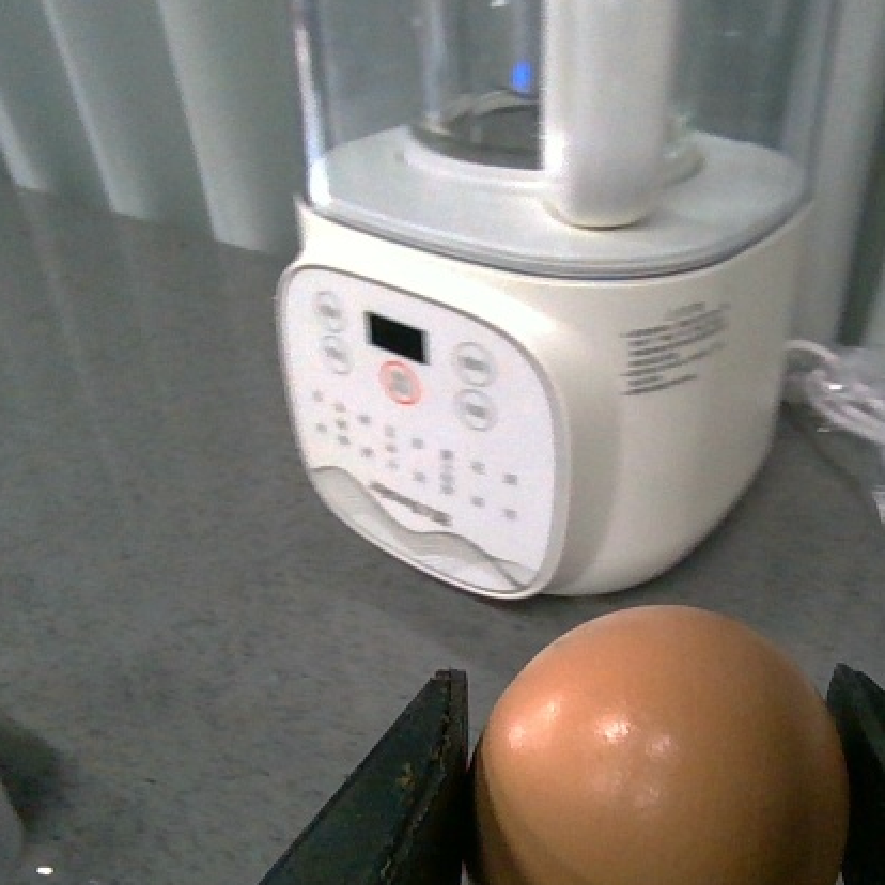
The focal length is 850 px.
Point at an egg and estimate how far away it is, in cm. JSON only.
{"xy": [657, 772], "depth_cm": 8.1}
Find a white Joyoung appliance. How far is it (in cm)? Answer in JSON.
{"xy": [539, 287], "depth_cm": 29.0}
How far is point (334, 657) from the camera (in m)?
0.373
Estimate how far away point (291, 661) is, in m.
0.370
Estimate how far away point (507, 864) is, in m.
0.085
